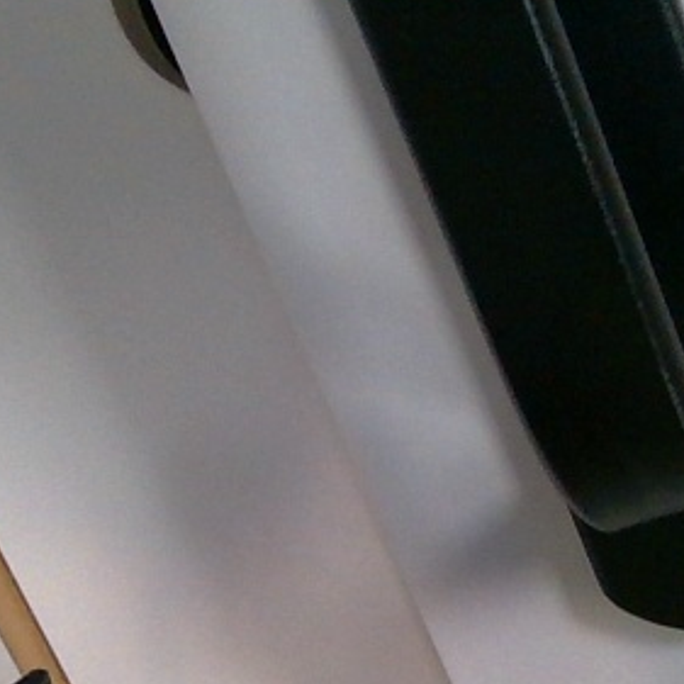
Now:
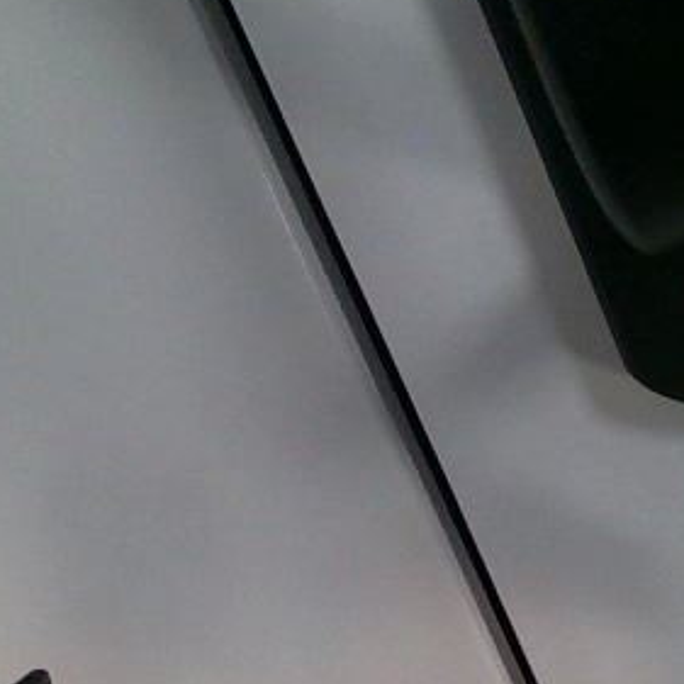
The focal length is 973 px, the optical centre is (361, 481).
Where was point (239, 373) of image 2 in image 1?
[354, 485]
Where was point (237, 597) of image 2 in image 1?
[339, 651]
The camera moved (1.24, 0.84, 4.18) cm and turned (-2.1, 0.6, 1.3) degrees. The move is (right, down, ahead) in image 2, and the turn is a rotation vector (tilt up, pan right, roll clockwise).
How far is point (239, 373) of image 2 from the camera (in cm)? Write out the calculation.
In image 1: (354, 485)
Lens distortion: small
Corrected for the turn = (354, 485) rotated by (2.1, -0.6, -1.3) degrees = (343, 450)
Disparity in x = 343 - 239 = 104 px
Pixels from centre = 343 - 361 = -18 px
Depth = (focal length · move right - pixels from centre · move ahead) / disparity = (973 · 1.24 - (-18) · 4.18) / 104 = (1206.52 - (-75.24)) / 104 = 1281.76 / 104 = 12.3 cm
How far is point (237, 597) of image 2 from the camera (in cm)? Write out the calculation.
In image 1: (339, 651)
Lens distortion: small
Corrected for the turn = (339, 651) rotated by (2.1, -0.6, -1.3) degrees = (332, 615)
Disparity in x = 332 - 237 = 95 px
Pixels from centre = 332 - 361 = -29 px
Depth = (focal length · move right - pixels from centre · move ahead) / disparity = (973 · 1.24 - (-29) · 4.18) / 95 = (1206.52 - (-121.22)) / 95 = 1327.74 / 95 = 14.0 cm
